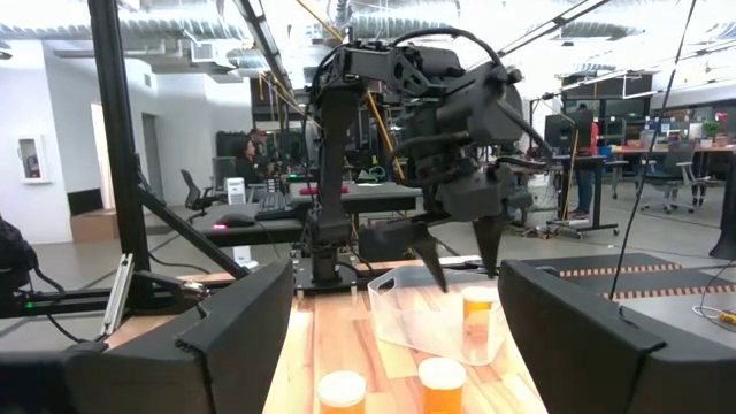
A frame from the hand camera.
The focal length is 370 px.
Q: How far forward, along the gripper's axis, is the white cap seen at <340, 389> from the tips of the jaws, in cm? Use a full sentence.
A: The remaining forward travel before the fingers are even with the white cap seen at <340, 389> is 17.2cm.
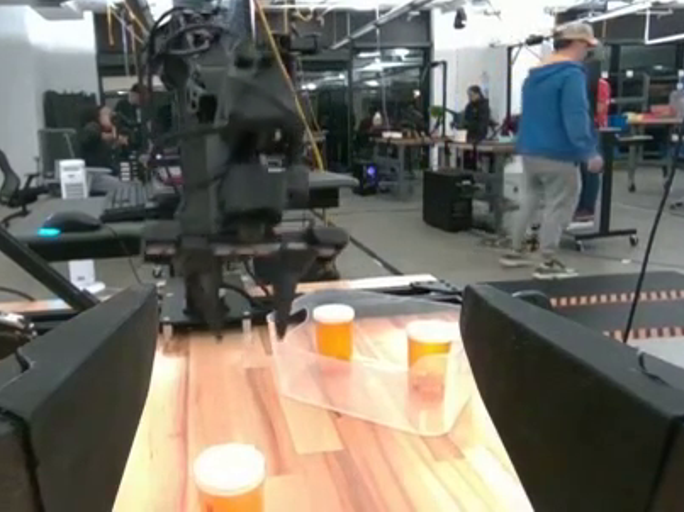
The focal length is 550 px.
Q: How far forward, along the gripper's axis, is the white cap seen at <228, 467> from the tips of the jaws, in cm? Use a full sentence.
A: The remaining forward travel before the fingers are even with the white cap seen at <228, 467> is 17.6cm.
